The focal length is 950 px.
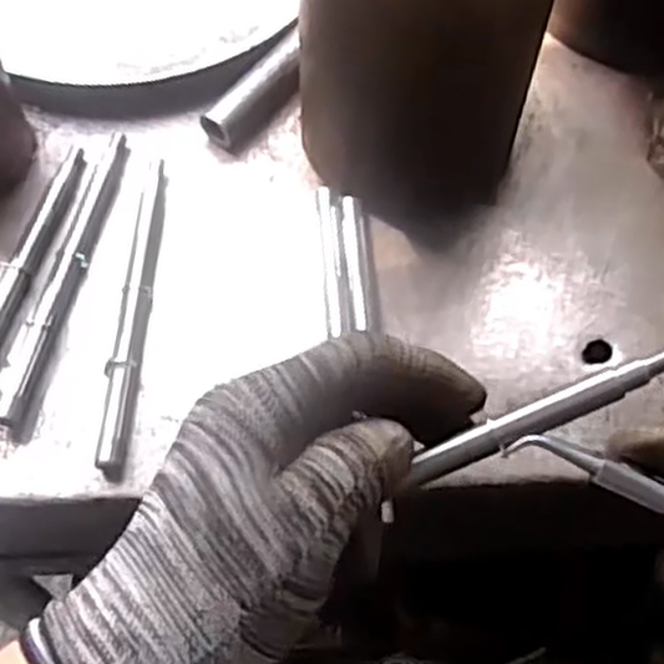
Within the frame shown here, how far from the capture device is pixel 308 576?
283 millimetres

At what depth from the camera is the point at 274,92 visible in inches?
19.87

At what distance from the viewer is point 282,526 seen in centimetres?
28.0

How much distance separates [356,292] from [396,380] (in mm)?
141

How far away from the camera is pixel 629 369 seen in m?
0.32

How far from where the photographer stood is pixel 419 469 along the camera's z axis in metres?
0.33

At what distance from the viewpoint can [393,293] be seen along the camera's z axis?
46.8 cm

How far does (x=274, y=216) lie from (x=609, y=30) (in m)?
0.22

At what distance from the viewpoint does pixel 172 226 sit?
1.595 ft

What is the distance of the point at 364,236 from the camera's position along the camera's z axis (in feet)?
1.54

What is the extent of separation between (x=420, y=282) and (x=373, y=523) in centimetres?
16.4

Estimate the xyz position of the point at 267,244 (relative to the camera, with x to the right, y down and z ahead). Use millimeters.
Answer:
(-32, -44, 476)

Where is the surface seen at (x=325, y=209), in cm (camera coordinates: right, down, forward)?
(-0.3, -6.2, 47.8)

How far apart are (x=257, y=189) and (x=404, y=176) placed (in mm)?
84

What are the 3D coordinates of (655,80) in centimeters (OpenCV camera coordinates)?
(18.0, -14.0, 52.3)

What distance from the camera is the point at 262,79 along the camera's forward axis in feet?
1.64

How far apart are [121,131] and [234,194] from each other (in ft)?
0.23

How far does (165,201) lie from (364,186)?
0.10m
